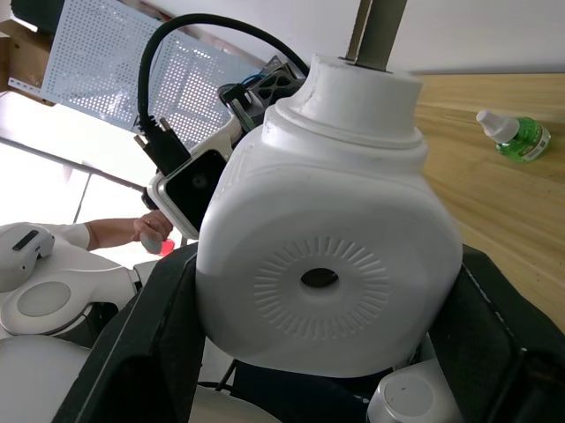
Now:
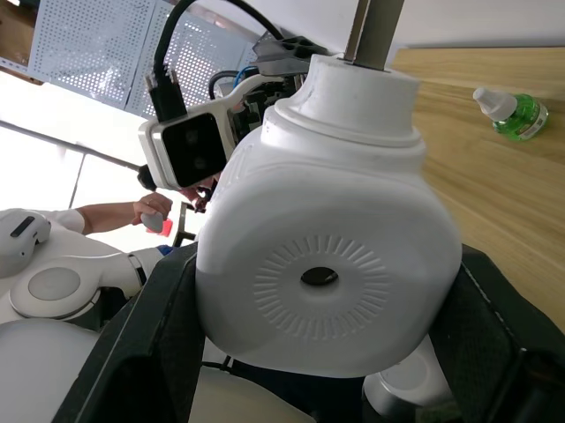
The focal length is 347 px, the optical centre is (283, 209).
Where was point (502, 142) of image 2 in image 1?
[506, 164]
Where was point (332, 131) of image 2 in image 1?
moved
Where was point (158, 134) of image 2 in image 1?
moved
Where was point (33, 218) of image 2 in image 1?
[36, 232]
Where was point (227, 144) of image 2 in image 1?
hidden
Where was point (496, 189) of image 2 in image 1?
[501, 210]
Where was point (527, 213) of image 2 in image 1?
[533, 234]
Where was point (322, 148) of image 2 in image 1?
moved
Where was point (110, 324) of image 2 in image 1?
on the gripper
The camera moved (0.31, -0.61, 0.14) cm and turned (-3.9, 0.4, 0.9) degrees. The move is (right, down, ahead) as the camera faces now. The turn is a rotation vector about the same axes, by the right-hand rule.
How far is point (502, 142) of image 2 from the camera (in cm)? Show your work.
In image 1: (506, 164)
Lens distortion: small
Corrected for the turn = (506, 164) rotated by (3.9, -0.4, -0.9) degrees = (504, 136)
Disparity in y = 136 − 142 = -6 px, too small to triangulate
Depth by eye ≈ 36.4 cm
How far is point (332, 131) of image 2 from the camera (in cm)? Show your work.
In image 1: it moved, so can't triangulate
Depth by eye ≈ 6.6 cm
